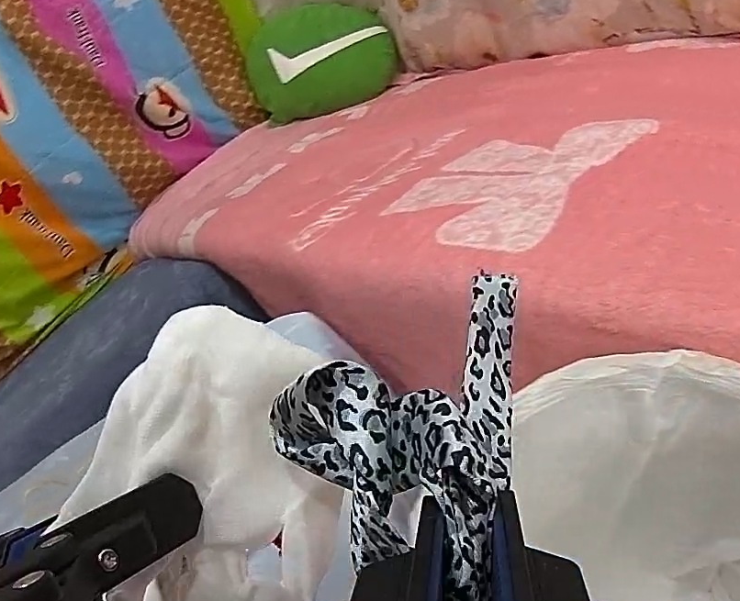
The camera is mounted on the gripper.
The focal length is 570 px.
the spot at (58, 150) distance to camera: 39.9 inches
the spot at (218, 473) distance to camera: 5.9 inches
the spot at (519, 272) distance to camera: 16.1 inches
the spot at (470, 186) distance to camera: 22.3 inches
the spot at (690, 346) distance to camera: 11.7 inches
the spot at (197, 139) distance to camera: 48.9 inches
